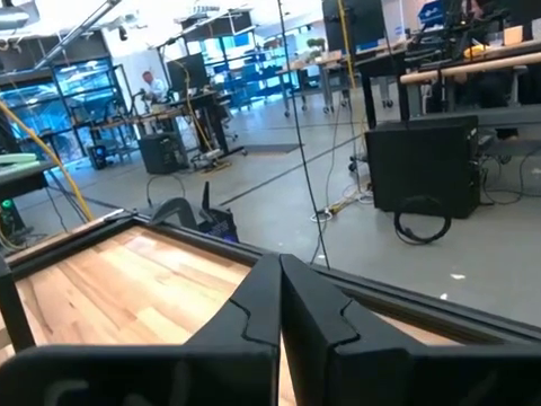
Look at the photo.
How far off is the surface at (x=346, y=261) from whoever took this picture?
Roughly 2.16 m.
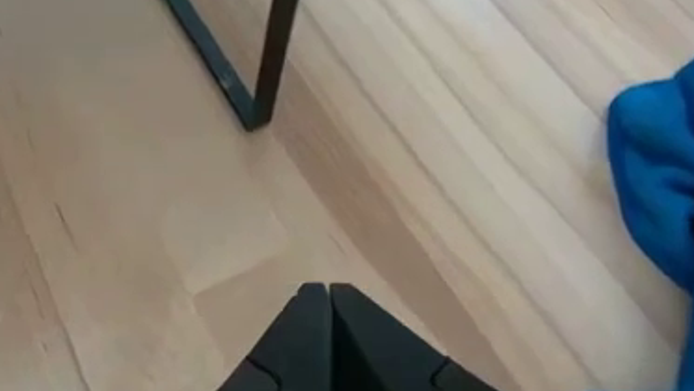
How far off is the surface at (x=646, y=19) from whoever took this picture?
Roughly 0.35 m.
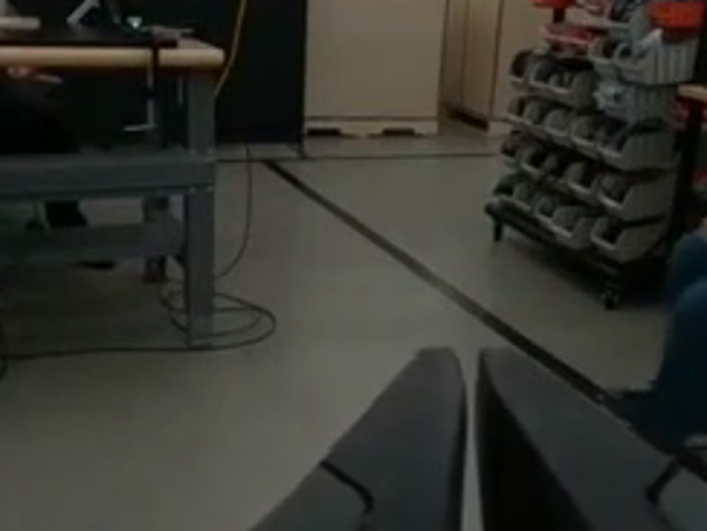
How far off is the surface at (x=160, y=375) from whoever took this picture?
Roughly 2.32 m.
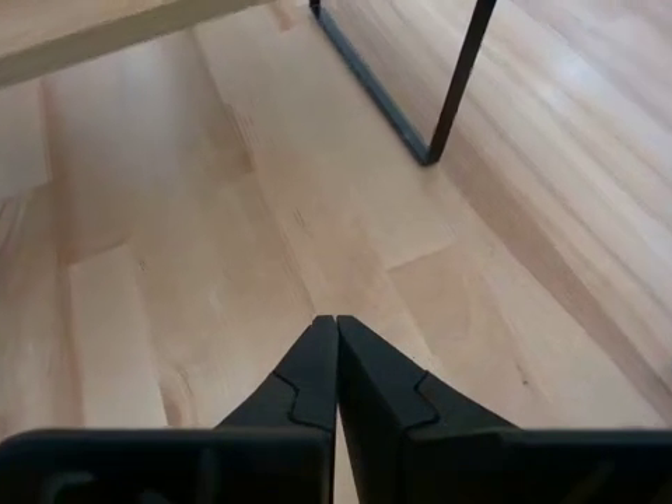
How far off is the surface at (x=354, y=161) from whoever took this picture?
Roughly 0.31 m.
